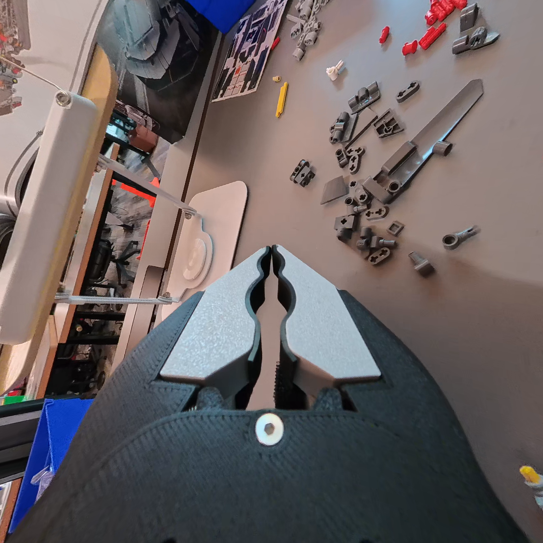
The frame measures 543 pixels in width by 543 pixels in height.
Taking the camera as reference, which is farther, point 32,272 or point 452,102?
point 32,272

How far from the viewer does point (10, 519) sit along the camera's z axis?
4.083ft

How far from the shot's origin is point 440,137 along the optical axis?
0.15m

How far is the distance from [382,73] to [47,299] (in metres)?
0.35

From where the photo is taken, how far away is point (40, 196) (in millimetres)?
177

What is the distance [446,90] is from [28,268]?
0.33 m

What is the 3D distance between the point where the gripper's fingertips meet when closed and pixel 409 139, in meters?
0.13

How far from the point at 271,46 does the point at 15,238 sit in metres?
0.38

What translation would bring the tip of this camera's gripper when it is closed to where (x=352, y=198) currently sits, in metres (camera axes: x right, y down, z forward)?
(0.063, -0.042, 0.027)

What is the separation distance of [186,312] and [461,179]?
0.17m

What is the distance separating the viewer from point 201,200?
37.1 centimetres

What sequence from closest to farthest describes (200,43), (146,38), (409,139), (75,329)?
(409,139)
(146,38)
(200,43)
(75,329)

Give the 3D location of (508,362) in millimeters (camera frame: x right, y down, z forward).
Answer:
(115, 44, 110)

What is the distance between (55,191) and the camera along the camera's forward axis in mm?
185

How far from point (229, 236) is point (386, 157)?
0.19 m

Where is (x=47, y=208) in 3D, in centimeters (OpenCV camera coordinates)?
(-18.0, -5.0, 18.3)

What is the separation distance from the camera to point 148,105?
447 mm

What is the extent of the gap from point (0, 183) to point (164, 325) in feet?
0.70

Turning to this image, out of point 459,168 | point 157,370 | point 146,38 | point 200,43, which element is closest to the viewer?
point 157,370

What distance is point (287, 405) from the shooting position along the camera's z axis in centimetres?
18.6

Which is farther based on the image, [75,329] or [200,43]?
[75,329]

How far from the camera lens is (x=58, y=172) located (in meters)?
0.18

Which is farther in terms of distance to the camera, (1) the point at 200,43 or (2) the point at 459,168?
(1) the point at 200,43

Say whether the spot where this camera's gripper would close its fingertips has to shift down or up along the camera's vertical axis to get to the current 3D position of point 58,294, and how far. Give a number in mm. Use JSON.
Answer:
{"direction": "down", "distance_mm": 37}

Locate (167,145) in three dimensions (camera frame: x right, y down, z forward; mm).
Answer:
(-1458, -1758, 3179)

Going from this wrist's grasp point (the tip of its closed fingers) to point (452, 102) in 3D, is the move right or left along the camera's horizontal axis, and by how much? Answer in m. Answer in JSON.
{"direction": "right", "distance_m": 0.118}

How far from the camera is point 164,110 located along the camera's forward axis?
466 mm
